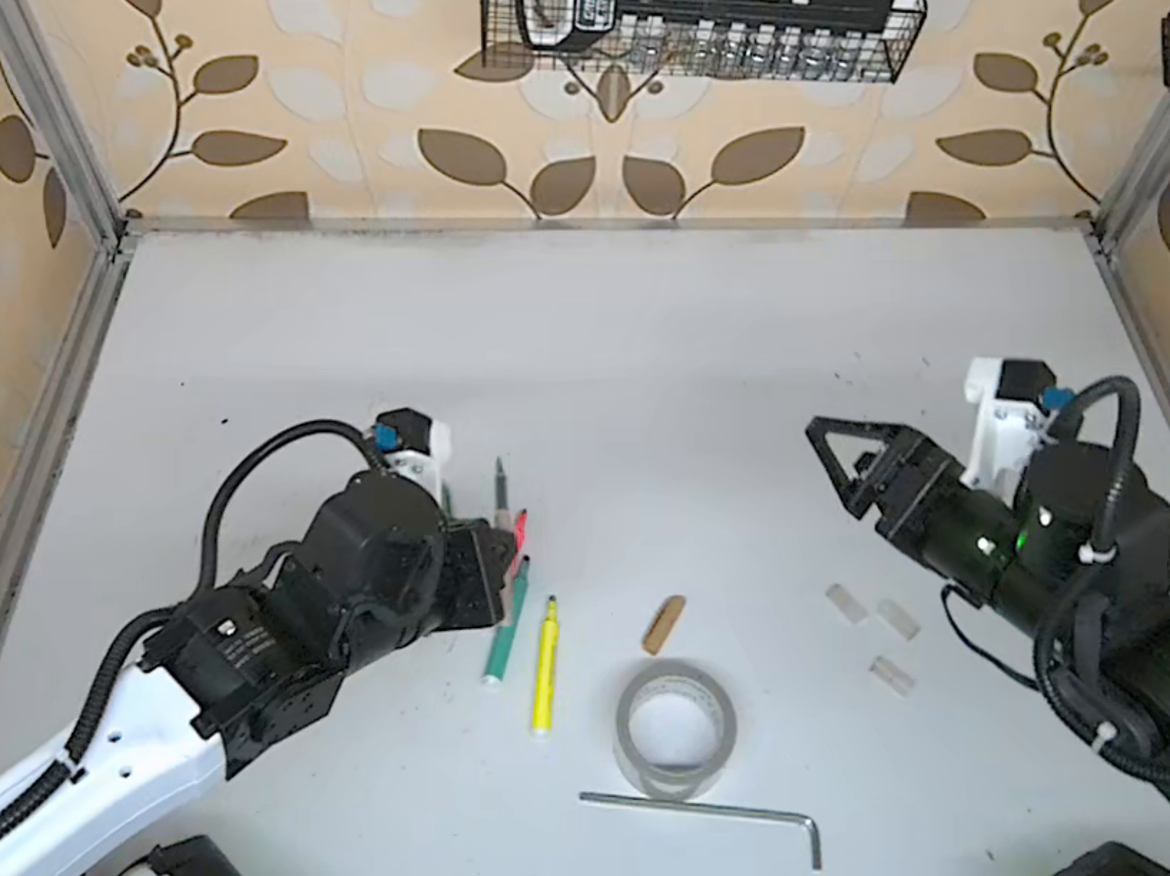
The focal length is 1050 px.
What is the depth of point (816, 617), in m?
0.923
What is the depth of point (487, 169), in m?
1.197
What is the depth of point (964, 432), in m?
0.656
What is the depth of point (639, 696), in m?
0.856
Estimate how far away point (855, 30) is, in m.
0.864
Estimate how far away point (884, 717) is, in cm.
88.0
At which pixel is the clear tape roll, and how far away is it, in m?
(678, 727), 0.863 m
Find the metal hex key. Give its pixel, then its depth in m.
(712, 809), 0.823 m
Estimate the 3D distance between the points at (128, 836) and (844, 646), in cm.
61.6
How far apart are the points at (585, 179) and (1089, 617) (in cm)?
78.7
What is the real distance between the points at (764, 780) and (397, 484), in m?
0.450
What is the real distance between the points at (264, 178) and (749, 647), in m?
0.738
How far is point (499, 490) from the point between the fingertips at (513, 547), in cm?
4.4
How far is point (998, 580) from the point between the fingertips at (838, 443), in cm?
15.8
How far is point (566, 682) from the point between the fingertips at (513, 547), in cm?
18.2
